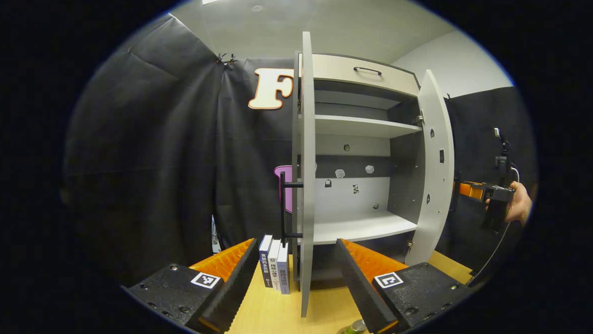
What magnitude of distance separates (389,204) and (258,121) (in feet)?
2.71

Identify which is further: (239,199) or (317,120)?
(239,199)

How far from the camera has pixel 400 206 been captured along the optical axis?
616 mm

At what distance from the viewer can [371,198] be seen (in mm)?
726

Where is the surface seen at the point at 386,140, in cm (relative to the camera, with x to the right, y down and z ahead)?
(46.9, -16.0, 73.2)

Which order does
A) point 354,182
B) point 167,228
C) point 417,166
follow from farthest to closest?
point 354,182 → point 417,166 → point 167,228

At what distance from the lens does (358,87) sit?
0.49 m

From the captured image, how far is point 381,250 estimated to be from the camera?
58.2 centimetres

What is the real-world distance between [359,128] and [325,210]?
0.44 m

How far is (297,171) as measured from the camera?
440 millimetres

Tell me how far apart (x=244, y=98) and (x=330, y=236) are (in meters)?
0.83

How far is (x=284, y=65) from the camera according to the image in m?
0.76

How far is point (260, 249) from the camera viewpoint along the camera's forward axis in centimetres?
50.2

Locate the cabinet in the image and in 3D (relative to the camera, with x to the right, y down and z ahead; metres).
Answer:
(364, 229), at (0.263, 0.272, 0.539)

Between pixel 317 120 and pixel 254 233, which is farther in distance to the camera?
pixel 254 233

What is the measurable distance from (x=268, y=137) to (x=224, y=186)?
1.159 feet

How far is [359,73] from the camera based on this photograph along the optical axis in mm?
450

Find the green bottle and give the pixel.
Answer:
(353, 330)

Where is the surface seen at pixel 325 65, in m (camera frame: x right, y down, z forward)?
(0.098, -0.402, 0.448)

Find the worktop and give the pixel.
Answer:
(273, 314)
